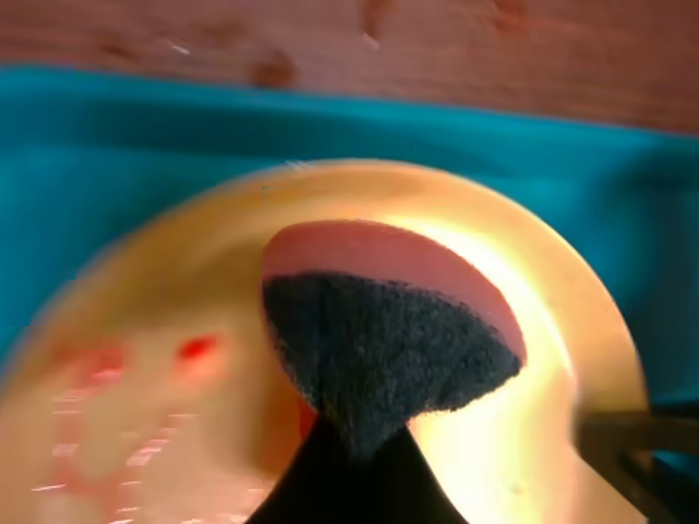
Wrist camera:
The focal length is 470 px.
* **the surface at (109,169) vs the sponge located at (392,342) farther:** the surface at (109,169)
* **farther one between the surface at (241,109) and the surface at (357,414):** the surface at (241,109)
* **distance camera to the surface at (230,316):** 13.0 centimeters
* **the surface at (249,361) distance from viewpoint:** 13.2 centimeters
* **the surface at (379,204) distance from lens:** 13.5 centimeters
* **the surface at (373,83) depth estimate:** 14.0 centimeters
